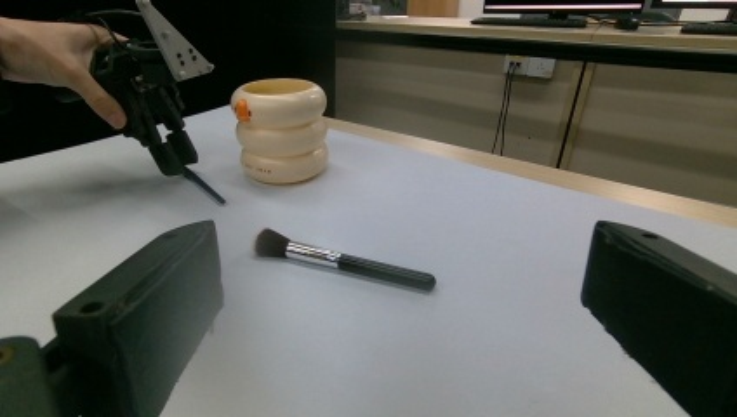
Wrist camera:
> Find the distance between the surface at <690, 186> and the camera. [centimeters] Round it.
127 centimeters
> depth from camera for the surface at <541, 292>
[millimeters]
271 millimeters
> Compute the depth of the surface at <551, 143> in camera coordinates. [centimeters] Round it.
143 centimeters
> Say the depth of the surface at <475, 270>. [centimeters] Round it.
29 centimeters
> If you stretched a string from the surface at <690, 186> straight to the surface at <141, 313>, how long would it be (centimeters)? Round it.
166 centimeters
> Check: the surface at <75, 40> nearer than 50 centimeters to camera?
yes
